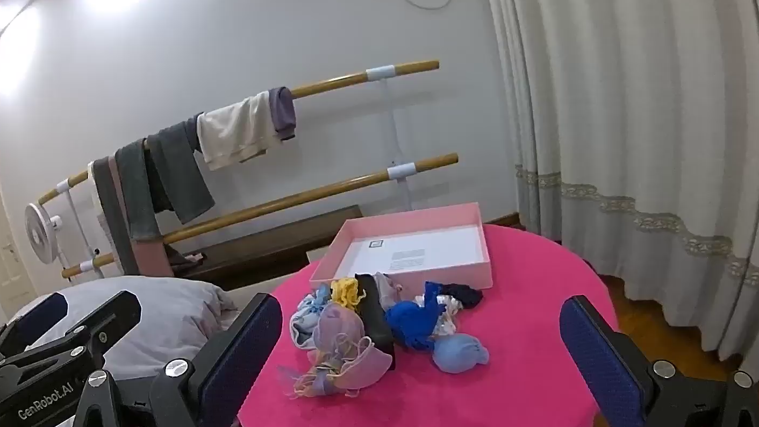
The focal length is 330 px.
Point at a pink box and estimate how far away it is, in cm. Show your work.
Location: (423, 246)
Edges: (316, 267), (485, 244)
Apparent size = sqrt((485 - 316)^2 + (267 - 244)^2) = 171 px
Real size: about 31.1 cm
Distance = focal length * real size / apparent size = 330 * 31.1 / 171 = 60.0 cm
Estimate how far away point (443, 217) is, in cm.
70.8
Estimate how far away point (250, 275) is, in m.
1.463
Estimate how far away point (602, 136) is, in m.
1.206
